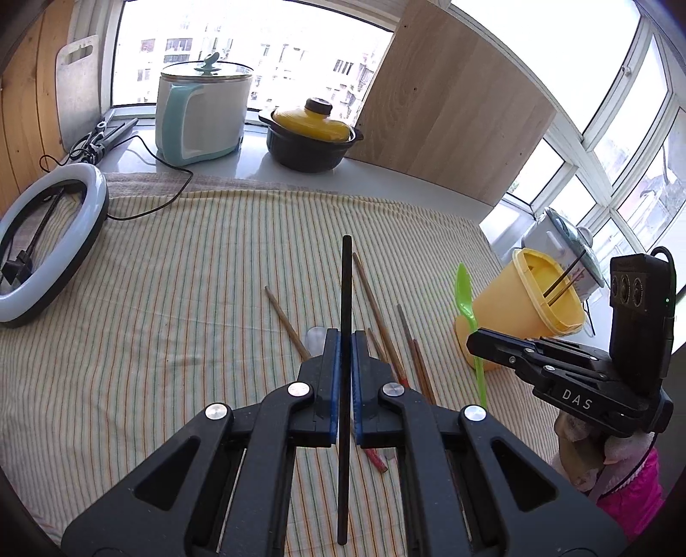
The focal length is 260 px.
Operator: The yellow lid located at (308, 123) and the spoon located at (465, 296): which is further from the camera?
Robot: That would be the yellow lid.
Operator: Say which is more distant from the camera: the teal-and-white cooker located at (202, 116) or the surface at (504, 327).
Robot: That would be the teal-and-white cooker located at (202, 116).
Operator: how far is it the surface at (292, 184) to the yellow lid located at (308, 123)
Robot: Estimated: 10.9 centimeters.
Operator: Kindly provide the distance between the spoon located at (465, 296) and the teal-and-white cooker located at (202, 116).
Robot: That's roughly 39.6 centimeters.
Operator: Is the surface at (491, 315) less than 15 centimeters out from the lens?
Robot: No
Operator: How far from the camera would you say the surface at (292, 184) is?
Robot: Depth: 40.4 centimeters.
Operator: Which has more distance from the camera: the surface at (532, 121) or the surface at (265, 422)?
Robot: Looks like the surface at (532, 121).
